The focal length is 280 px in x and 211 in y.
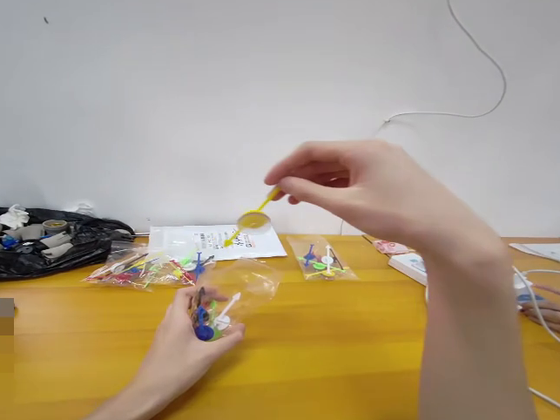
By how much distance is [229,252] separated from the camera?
21.75 inches

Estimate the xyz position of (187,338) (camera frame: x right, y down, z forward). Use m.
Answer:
(-0.089, 0.164, 0.237)

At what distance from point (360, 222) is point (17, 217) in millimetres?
671

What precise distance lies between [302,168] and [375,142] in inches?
2.29

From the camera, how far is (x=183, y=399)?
0.233 m

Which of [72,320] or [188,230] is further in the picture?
[188,230]

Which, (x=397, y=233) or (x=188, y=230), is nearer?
(x=397, y=233)

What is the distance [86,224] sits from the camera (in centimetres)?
50.7

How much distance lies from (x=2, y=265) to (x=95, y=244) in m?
0.137

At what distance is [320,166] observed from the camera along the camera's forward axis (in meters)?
0.226

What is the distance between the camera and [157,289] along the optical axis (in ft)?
1.322

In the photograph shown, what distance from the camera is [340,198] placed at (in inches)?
7.08

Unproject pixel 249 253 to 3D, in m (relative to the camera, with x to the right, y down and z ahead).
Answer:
(-0.063, 0.120, 0.560)

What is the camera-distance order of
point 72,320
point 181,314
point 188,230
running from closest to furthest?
point 181,314
point 72,320
point 188,230

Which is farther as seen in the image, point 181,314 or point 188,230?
point 188,230

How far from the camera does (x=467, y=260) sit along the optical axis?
0.468 feet

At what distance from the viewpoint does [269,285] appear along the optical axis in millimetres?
283

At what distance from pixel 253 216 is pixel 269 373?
0.775 feet

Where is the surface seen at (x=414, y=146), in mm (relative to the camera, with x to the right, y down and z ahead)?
(285, -175, 651)

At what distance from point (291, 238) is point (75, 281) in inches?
16.24

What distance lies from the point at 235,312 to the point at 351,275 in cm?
24.4

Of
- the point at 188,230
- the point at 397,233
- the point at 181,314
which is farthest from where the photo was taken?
the point at 188,230

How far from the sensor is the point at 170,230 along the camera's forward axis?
1.942 feet
